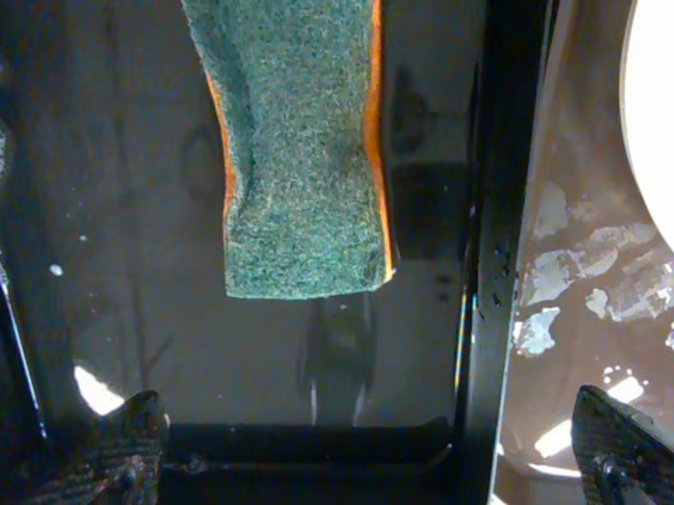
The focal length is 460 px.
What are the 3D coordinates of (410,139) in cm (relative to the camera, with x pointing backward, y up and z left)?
(-15.5, 3.9, -2.5)

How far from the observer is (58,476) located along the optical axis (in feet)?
0.220

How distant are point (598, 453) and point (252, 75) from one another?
0.408 feet

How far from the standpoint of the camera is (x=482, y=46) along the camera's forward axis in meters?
0.145

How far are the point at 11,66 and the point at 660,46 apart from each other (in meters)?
0.210

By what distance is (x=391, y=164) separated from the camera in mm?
158

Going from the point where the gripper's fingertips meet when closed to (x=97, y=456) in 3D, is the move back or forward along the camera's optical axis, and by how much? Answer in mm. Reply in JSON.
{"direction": "back", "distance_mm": 19}

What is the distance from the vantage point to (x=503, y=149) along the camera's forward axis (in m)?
0.147

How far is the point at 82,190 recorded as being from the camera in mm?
168

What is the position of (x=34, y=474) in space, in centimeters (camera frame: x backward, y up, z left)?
(-6.5, -3.1, 4.1)

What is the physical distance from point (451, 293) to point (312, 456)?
9.5 cm

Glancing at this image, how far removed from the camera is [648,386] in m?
0.181

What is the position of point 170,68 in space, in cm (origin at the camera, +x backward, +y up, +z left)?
(-15.4, 6.1, 5.4)

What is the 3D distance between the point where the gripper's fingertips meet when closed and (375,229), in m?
0.062

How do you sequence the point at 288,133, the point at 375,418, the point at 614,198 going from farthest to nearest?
the point at 375,418
the point at 614,198
the point at 288,133

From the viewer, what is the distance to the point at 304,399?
7.50 inches

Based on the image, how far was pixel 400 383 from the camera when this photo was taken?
0.185 meters

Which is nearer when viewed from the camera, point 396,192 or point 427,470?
point 396,192

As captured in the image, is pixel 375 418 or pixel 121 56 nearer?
pixel 121 56

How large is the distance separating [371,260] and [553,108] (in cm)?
8.2

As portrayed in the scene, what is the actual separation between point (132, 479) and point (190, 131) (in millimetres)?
112

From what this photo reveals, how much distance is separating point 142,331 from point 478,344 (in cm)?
13.1

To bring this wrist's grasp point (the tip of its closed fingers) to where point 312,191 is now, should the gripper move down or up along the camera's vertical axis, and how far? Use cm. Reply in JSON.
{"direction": "up", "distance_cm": 5.2}

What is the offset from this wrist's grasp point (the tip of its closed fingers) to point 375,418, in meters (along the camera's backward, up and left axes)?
(-0.096, -0.036, -0.010)

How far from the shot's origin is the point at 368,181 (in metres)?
0.139

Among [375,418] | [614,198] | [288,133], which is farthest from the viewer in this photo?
[375,418]
